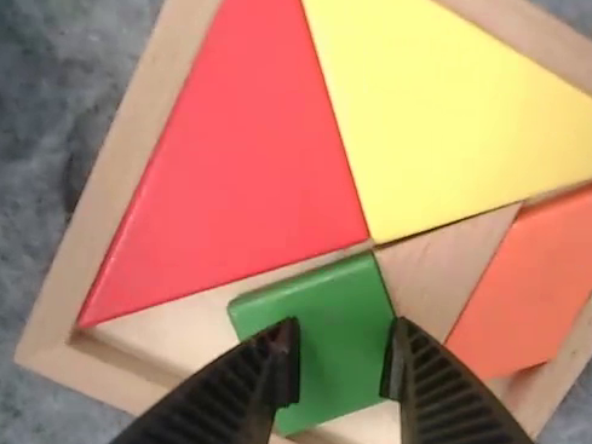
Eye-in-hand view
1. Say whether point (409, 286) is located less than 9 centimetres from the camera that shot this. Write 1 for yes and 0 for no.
0
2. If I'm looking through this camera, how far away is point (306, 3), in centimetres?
11 centimetres
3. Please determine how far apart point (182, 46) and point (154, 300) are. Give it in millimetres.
56 millimetres
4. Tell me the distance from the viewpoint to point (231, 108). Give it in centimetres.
12 centimetres
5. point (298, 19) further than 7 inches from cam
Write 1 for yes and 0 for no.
0
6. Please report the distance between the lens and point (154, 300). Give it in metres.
0.13 metres
